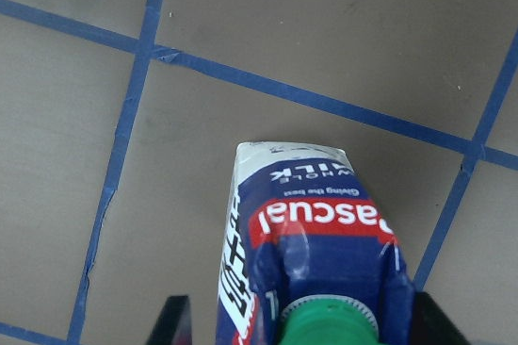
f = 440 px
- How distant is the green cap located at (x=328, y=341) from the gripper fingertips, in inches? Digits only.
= 1.5
